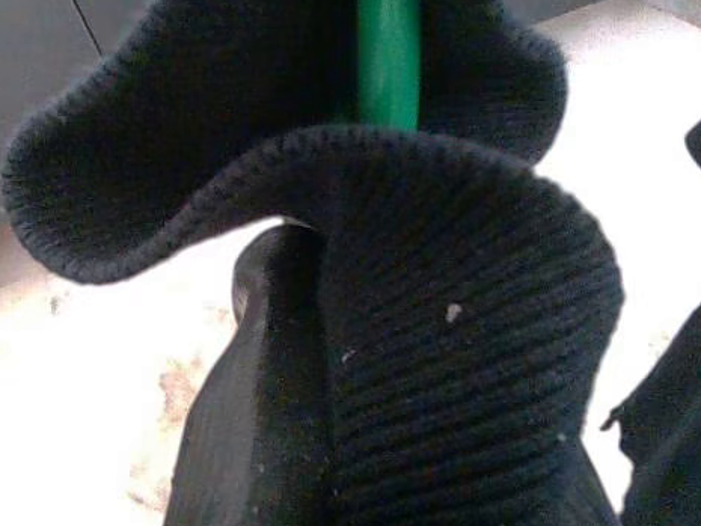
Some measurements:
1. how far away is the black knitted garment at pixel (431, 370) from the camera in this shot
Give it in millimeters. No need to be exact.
Roughly 54 millimeters
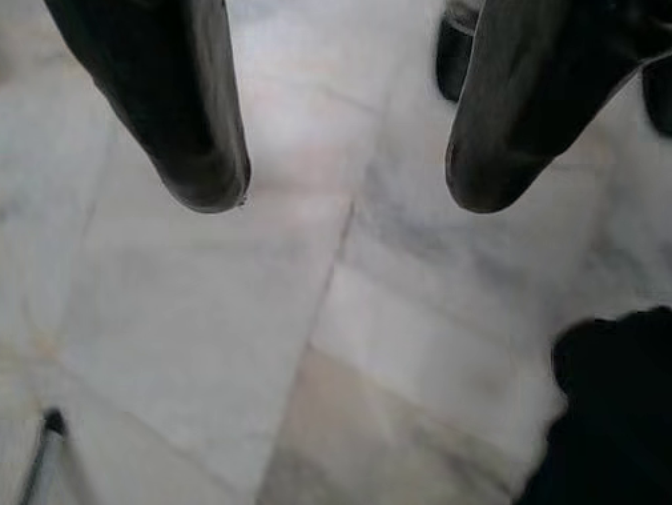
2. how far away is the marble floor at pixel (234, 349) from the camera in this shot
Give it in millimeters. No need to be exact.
Roughly 677 millimeters
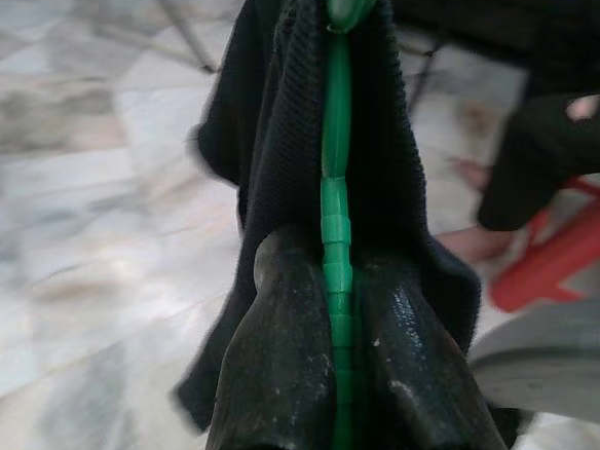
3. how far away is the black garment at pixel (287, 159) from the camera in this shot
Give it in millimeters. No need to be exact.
Roughly 85 millimeters
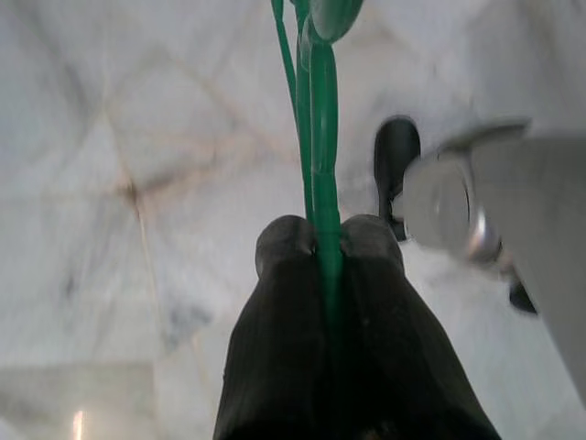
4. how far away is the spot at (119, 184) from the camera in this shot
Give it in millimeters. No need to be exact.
Roughly 625 millimeters
